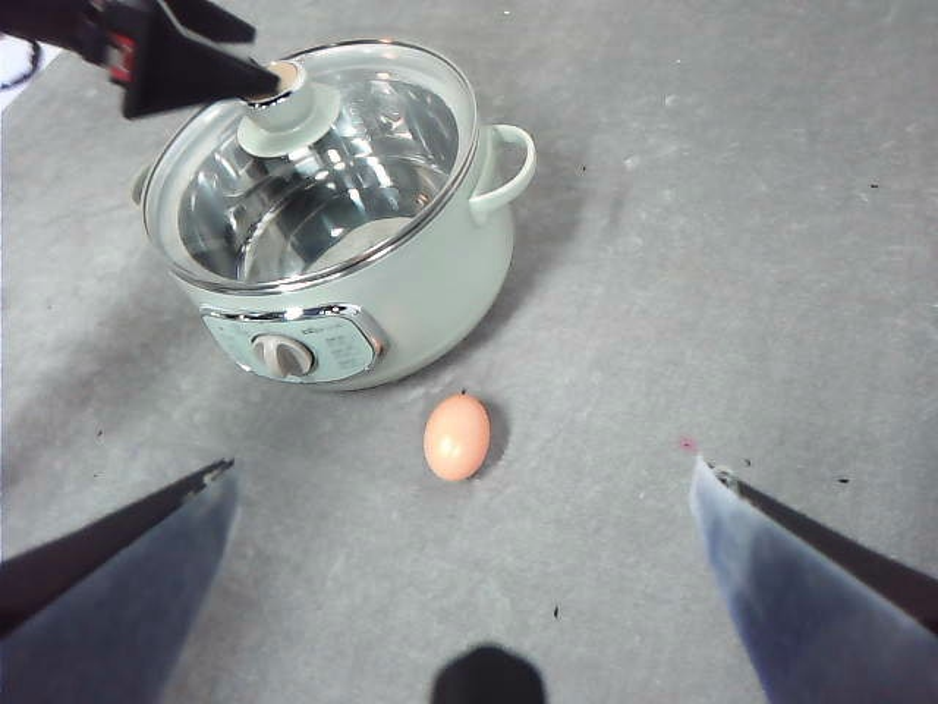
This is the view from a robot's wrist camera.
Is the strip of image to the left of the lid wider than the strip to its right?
no
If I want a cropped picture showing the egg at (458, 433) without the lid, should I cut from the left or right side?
left
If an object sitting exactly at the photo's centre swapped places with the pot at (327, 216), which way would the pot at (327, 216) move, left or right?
right
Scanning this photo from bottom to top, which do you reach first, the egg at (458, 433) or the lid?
the egg
